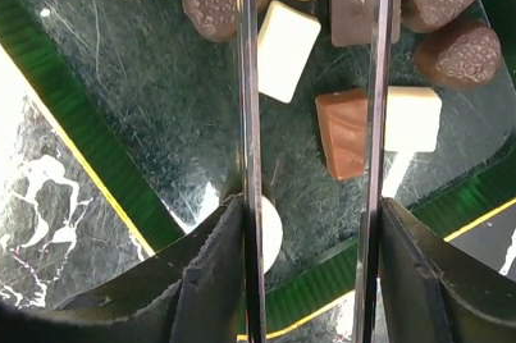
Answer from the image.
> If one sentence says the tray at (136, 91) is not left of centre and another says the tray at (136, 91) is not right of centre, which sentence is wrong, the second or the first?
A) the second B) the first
B)
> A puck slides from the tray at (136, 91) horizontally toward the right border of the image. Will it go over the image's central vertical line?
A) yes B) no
A)
